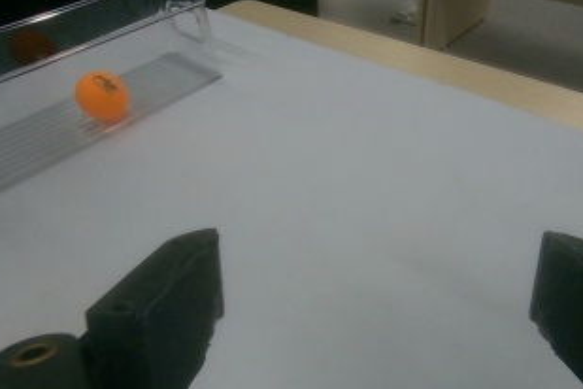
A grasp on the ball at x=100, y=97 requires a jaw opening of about 0.04 m.
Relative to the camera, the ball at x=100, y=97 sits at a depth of 0.34 m.
